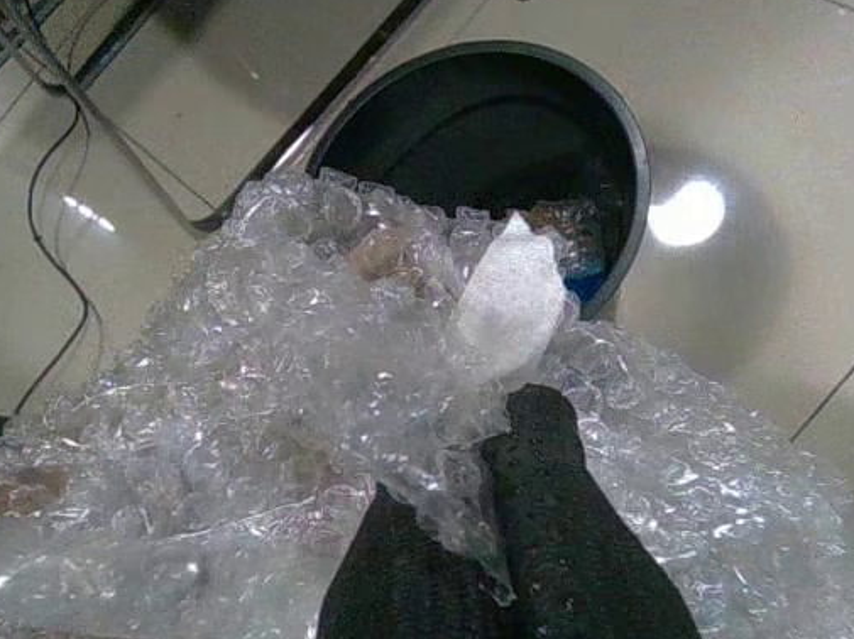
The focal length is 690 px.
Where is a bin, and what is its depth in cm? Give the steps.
Location: (614, 129)
Opposite edges: (376, 81), (644, 221)
Apparent size = √((644 − 376)² + (221 − 81)²) = 302 px
Physical size ≈ 23.7 cm
Distance from the camera = focal length × physical size / apparent size = 690 × 23.7 / 302 = 54.1 cm
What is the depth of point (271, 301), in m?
0.107
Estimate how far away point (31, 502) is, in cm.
11.4
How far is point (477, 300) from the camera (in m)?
0.084
